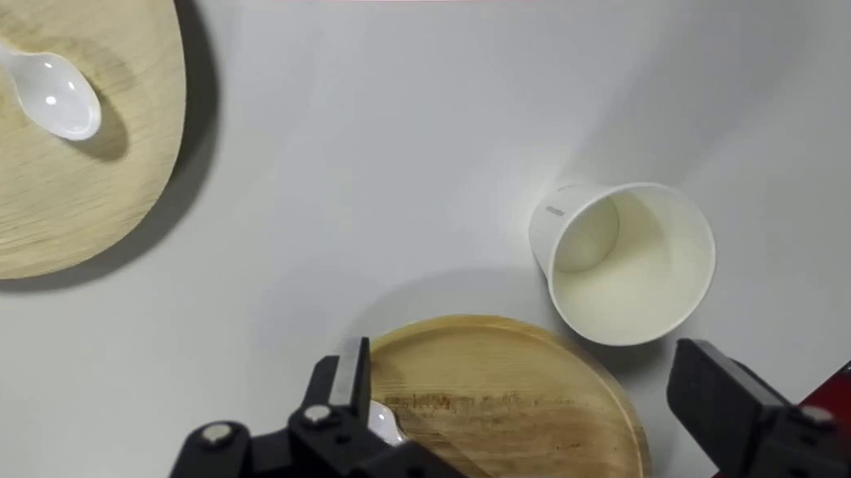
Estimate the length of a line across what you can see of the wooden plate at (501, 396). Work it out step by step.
True size: about 15.3 cm
Opposite edges: (389, 407), (623, 394)
Apparent size = sqrt((623 - 389)^2 + (407 - 394)^2) = 234 px
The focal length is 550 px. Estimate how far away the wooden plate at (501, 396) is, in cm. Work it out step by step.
Distance = focal length * true size / apparent size = 550 * 15.3 / 234 = 36.0 cm
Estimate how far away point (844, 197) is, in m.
0.348
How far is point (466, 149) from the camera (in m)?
0.328
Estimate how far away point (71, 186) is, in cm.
32.2
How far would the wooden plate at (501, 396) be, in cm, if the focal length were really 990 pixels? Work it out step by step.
Distance = focal length * true size / apparent size = 990 * 15.3 / 234 = 64.7 cm
